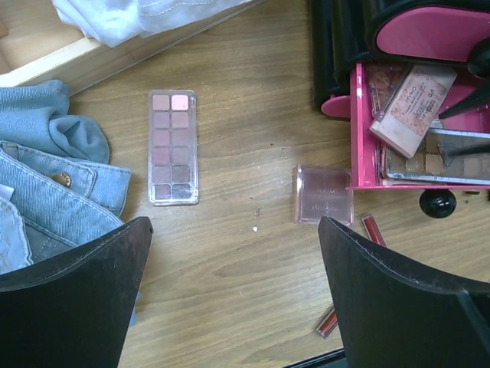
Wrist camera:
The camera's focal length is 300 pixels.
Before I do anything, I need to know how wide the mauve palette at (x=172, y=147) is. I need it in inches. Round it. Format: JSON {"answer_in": 2}
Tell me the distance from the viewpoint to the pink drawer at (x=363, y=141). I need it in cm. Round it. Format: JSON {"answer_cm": 27}
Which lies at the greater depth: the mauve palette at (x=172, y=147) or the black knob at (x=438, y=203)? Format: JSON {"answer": "mauve palette"}
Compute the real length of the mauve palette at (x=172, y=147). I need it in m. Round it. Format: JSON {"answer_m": 0.13}
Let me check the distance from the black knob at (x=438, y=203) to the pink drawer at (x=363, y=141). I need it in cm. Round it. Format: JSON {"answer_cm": 9}
